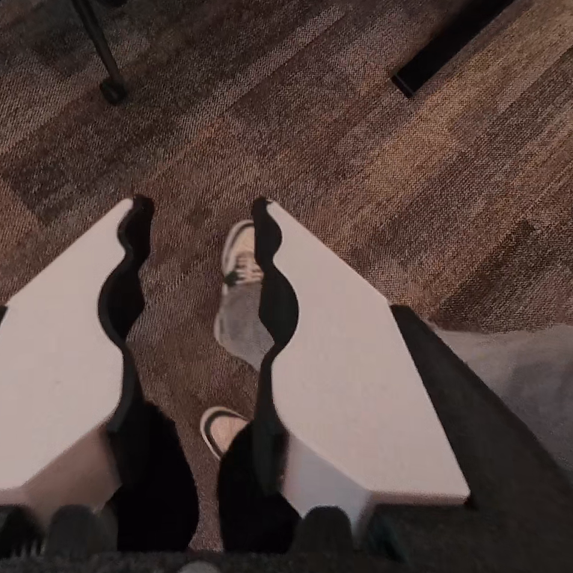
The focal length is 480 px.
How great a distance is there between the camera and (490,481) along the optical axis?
0.236ft

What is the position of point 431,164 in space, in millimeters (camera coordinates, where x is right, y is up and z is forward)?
(379, 344, 1408)

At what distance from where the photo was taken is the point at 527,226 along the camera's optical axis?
1.489 meters

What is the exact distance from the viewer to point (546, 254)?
150.2 cm

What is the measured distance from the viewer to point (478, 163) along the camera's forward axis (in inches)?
57.35

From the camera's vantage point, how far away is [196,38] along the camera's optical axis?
121.1 cm

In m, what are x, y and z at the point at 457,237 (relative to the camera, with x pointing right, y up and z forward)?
(0.442, 0.140, 1.412)

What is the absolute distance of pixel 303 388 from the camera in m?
0.081

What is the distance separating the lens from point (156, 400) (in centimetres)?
110.3

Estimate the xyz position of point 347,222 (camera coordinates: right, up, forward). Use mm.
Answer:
(143, 173, 1307)

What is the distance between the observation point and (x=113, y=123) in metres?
1.120

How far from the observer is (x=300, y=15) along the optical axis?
51.84 inches
